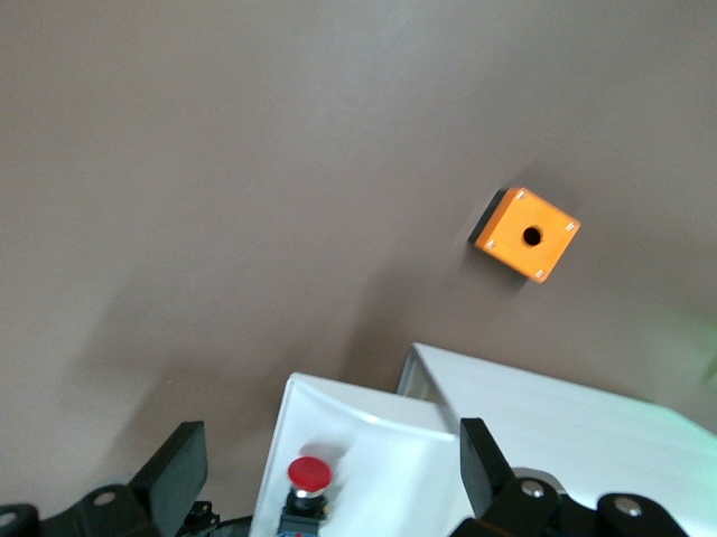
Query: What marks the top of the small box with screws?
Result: It has a dark round hole in the middle and a screw near each corner.
Query: The point at (696, 276) is further than the orange box at pixel (528, 232) by how much? Report lengths in cm. A rough figure will do. Answer in a sentence.
Result: It's 8 centimeters farther away.
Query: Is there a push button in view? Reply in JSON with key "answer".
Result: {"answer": "yes"}
Query: How far is the orange box at pixel (528, 232) to the point at (198, 58)? Report lengths in cm. A rough figure will do. Tell me briefly.
Result: Straight line: 39 centimeters.
Query: Compared with the point at (556, 215), is the point at (239, 439) farther from the camera?
Result: Yes.
Query: With the point at (157, 34) as zero, what's the depth of the point at (220, 395)? Report lengths in cm. A rough figure will do. Answer in a sentence.
Result: The point at (220, 395) is farther by 7 centimeters.
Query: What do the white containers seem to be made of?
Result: Smooth, glossy plastic
